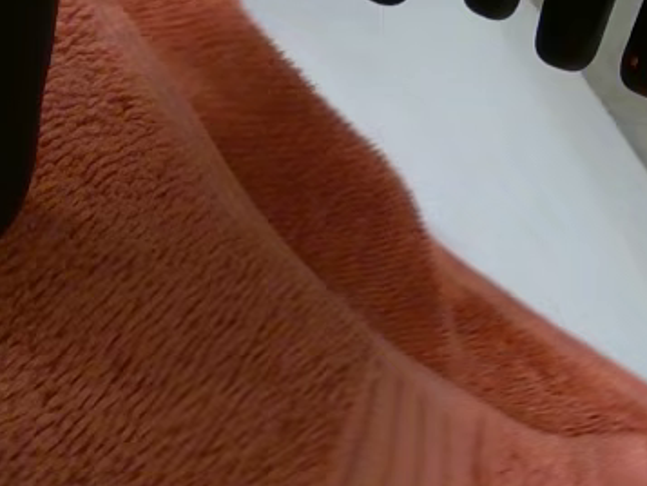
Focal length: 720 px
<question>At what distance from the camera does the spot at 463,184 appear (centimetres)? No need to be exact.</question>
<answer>28 cm</answer>
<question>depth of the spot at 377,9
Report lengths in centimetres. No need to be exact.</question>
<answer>35 cm</answer>
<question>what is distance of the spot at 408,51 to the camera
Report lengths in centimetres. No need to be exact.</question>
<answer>34 cm</answer>
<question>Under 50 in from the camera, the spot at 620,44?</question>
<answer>yes</answer>
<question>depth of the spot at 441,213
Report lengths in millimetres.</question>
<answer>252 mm</answer>
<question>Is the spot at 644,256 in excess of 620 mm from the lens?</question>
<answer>no</answer>
